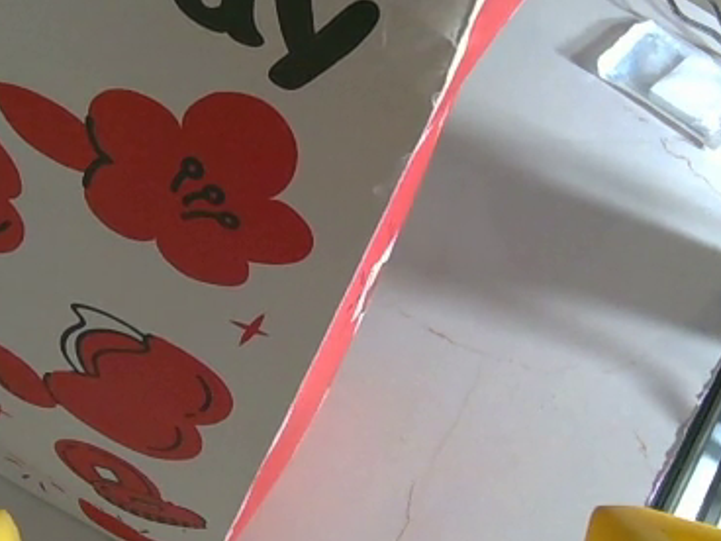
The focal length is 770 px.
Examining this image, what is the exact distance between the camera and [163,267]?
0.484 feet

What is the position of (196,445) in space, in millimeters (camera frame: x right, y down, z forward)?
(-42, 45, 196)

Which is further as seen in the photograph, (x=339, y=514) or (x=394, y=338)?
(x=394, y=338)

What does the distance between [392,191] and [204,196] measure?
0.108ft

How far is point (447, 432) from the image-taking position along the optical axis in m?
0.347

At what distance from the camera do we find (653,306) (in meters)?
0.428

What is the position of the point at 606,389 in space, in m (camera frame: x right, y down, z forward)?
(0.118, 0.057, 0.386)

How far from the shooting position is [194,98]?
0.379ft

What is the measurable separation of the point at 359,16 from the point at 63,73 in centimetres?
5.2

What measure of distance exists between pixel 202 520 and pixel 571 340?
23.0cm

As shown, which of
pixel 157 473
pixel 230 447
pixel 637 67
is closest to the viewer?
pixel 230 447

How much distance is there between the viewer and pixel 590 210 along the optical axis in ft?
1.505

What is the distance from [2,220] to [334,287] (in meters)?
0.075

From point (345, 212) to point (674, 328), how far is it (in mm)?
346

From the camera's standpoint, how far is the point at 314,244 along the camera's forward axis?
0.129 meters

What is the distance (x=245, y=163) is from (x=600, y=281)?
34.0 cm

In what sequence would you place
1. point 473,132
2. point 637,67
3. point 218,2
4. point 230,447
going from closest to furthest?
point 218,2 < point 230,447 < point 473,132 < point 637,67

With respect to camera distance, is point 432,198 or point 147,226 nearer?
point 147,226

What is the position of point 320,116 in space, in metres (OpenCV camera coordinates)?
(-0.006, -0.023, 0.114)

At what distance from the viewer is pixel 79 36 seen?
4.50 inches

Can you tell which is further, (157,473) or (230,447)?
(157,473)

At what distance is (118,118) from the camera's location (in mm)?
124

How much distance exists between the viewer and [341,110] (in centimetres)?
11.2
